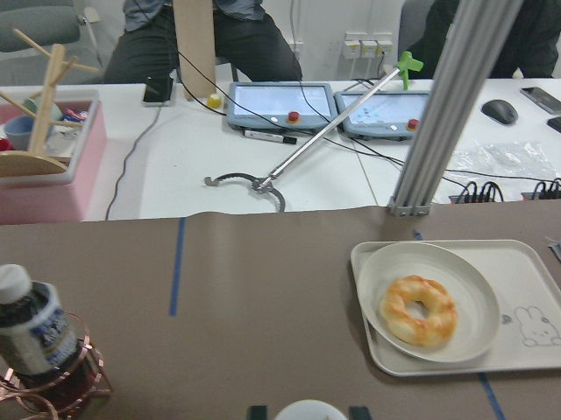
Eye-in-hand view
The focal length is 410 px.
If I drew a straight line from the spot at pixel (x=89, y=309) to the spot at pixel (x=270, y=106), how long would it be, in inches? No need to be exact. 29 in.
the spot at pixel (x=89, y=309) vs the spot at pixel (x=348, y=138), which is further away The spot at pixel (x=348, y=138).
If I'm looking through this camera, how far away is the spot at pixel (x=435, y=274), in inches? No need to be exact. 25 in.
For this image, determine the depth of the spot at pixel (x=270, y=106). (Unit: inches) No need to be exact. 44 in.
distance from camera to the spot at pixel (x=477, y=258), in inches? No need to be exact. 26 in.
